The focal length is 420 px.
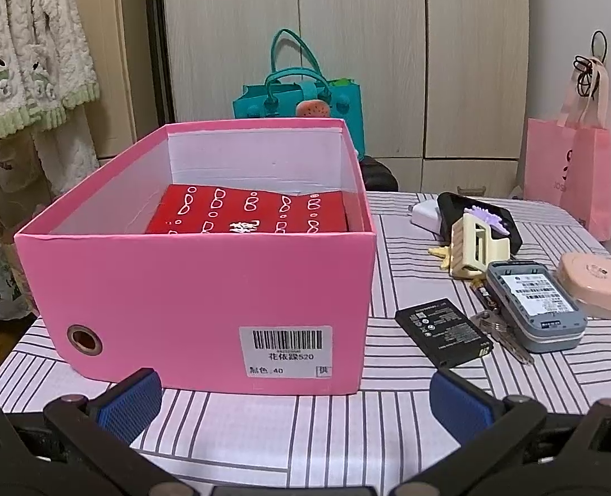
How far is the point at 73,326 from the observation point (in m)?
0.227

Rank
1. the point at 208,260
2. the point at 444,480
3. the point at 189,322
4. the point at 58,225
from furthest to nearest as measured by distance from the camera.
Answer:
the point at 58,225
the point at 189,322
the point at 208,260
the point at 444,480

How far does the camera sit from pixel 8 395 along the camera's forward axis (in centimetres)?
23.0

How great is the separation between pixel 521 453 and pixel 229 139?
43.9cm

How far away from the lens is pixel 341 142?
0.454m

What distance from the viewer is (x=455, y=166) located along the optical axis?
123.6 centimetres

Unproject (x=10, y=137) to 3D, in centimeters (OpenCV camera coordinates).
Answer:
(-93.6, -37.1, 106.5)

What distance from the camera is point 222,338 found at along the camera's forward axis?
223 mm

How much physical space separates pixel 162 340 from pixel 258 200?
255 millimetres

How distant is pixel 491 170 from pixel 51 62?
53.38 inches

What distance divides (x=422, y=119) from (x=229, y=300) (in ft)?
3.607

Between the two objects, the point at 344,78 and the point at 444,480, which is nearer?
the point at 444,480

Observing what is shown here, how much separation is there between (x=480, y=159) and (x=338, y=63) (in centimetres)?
53.6

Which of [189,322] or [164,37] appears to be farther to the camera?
[164,37]

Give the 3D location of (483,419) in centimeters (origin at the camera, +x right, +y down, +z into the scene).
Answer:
(4.7, 4.5, 9.7)

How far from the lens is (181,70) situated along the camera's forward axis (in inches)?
40.78

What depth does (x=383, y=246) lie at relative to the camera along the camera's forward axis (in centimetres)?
42.3

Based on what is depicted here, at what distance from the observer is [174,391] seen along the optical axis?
24.8 cm

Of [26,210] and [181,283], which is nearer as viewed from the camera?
[181,283]

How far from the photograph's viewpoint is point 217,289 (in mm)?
206

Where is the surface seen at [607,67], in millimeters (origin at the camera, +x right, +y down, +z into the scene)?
(725, -447, 741)

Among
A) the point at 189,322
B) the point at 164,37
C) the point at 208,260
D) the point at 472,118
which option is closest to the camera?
the point at 208,260

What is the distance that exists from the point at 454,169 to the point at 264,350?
1.167m
